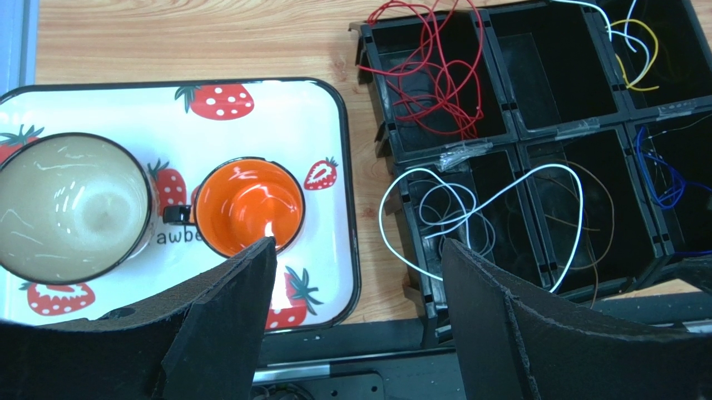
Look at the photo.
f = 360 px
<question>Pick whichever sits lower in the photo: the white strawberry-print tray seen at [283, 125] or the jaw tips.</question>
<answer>In the photo, the jaw tips appear lower than the white strawberry-print tray seen at [283, 125].</answer>
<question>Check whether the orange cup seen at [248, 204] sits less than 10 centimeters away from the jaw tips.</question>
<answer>no</answer>
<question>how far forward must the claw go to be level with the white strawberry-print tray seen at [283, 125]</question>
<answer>23.7 centimeters from the fingertips.</answer>
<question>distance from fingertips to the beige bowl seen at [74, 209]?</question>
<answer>The gap is 33.5 centimeters.</answer>
